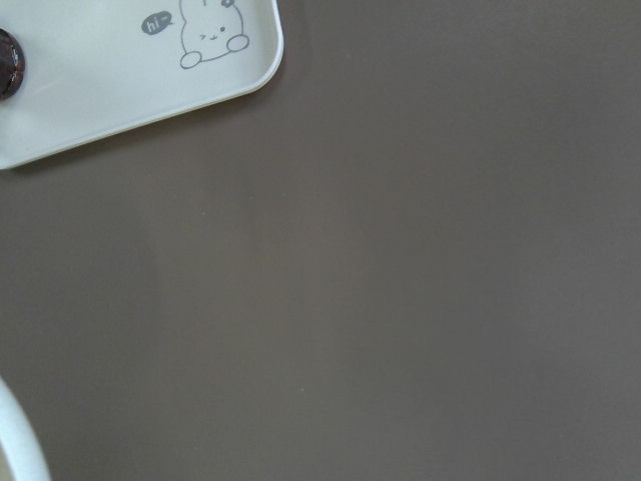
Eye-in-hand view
What's the distance to the point at [156, 22] from the camera position? It's roughly 0.369 m from the lens.
depth from camera for the point at [42, 147] 0.407 m, roughly.
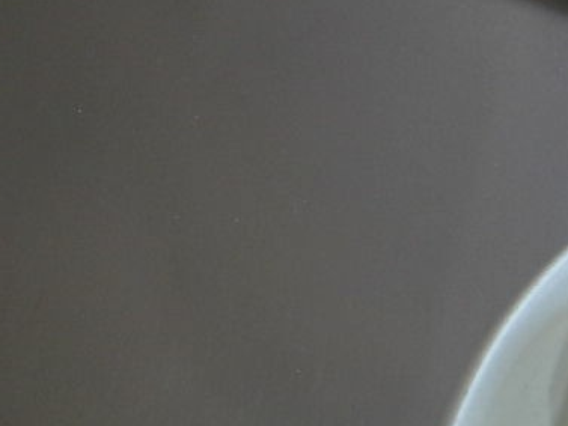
What's the distance to the point at [9, 264] from the camera position? It's roughly 0.306 m from the lens.
depth from camera for the point at [329, 104] 0.330 m, roughly.
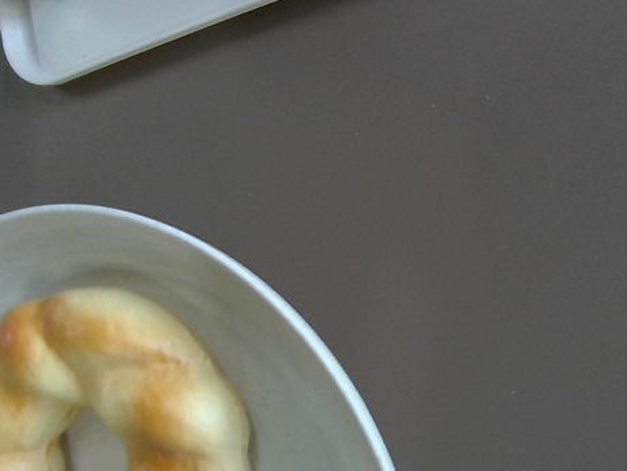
What's the distance to the point at [216, 138] from the camera position? It's roughly 0.361 m from the lens.
depth from camera for the point at [450, 7] 0.308 m, roughly.
